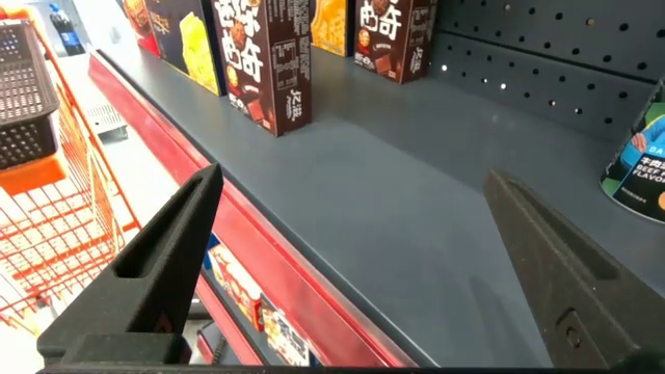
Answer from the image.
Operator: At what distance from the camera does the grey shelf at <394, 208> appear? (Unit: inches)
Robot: 10.0 in
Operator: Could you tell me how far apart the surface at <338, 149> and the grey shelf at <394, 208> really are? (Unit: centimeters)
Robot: 8.6 cm
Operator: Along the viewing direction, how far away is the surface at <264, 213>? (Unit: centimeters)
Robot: 25.7 cm
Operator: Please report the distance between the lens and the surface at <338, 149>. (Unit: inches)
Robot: 12.2 in
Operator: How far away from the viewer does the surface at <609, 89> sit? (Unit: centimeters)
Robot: 32.2 cm
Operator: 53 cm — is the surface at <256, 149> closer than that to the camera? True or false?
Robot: true
